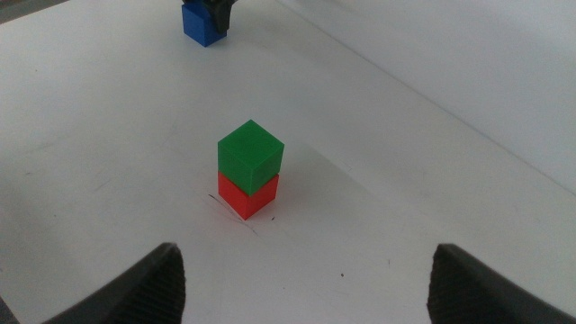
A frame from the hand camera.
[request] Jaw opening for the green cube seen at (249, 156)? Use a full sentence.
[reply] The width across the green cube seen at (249, 156) works out to 6.7 cm.
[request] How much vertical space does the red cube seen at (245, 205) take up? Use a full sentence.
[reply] The red cube seen at (245, 205) stands 4.5 cm high.
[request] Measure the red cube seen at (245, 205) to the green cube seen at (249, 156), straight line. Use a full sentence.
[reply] The estimated distance from the green cube seen at (249, 156) to the red cube seen at (245, 205) is 7.1 cm.
